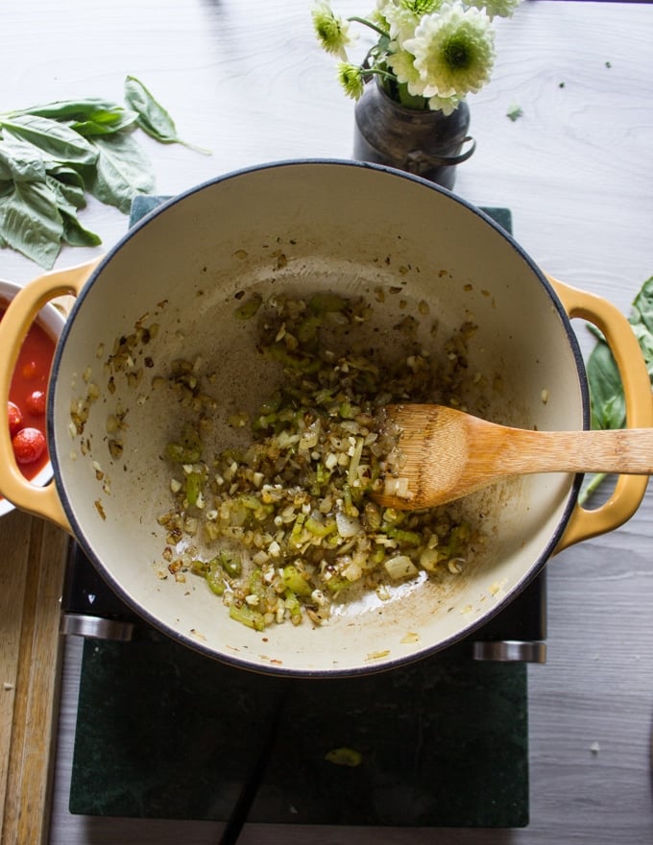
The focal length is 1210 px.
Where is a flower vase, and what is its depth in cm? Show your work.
Pixel: (411, 136)
Edges: (354, 117), (471, 155)
Span in the image = sqrt((471 - 354)^2 + (155 - 117)^2) = 123 px
Real span ≈ 7.3 cm
Distance = focal length * real span / span in the image = 1210 * 7.3 / 123 = 71.8 cm
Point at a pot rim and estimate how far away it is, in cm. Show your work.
Pixel: (357, 668)
Edges: (277, 161), (361, 672)
Span in the image = sqrt((361 - 277)^2 + (672 - 161)^2) = 518 px
Real span ≈ 26.2 cm
Distance = focal length * real span / span in the image = 1210 * 26.2 / 518 = 61.2 cm
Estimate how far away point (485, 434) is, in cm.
66.7
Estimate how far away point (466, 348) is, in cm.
75.7
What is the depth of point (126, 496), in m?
0.71
